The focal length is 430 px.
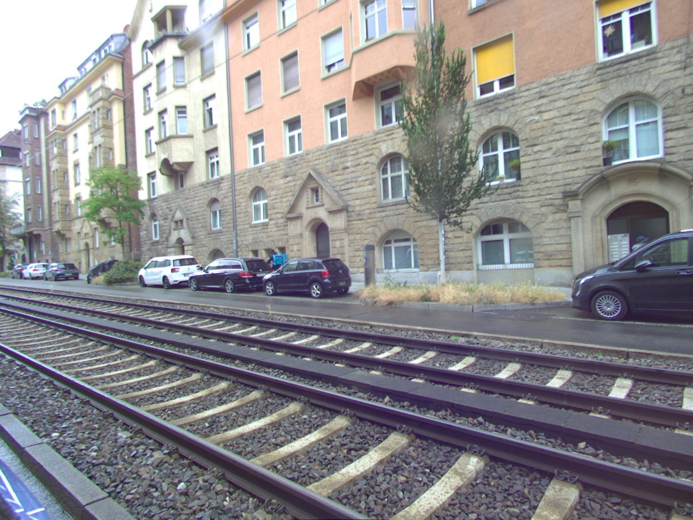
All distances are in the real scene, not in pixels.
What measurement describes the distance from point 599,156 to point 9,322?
18102 mm

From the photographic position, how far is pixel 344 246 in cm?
2030

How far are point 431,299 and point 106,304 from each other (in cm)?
1183

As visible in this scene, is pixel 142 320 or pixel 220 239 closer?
pixel 142 320

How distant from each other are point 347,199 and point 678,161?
12300 millimetres

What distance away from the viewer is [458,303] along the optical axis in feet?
38.7

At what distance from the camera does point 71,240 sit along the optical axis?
147 feet

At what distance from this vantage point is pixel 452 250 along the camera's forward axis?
1693 cm

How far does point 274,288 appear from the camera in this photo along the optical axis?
16.9m

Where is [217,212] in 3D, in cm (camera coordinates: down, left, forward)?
(-299, 833, 2784)

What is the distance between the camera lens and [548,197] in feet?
47.9

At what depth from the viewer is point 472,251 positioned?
53.9 feet

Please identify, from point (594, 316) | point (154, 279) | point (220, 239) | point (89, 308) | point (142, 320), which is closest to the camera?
point (594, 316)

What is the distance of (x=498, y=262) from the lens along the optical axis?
16.3 meters

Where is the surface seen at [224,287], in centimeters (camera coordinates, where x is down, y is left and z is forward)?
(116, 530, 1876)

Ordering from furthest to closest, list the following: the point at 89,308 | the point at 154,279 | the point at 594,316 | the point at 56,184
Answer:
the point at 56,184, the point at 154,279, the point at 89,308, the point at 594,316

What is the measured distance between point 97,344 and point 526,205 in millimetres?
13434

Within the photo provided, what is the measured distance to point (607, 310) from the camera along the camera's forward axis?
9487 mm

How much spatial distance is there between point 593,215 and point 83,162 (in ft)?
147

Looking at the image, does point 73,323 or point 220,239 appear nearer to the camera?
point 73,323

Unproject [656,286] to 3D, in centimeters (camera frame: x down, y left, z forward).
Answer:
(53, -635, 889)

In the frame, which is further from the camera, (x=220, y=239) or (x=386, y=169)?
(x=220, y=239)

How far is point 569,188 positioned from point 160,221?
27866 mm
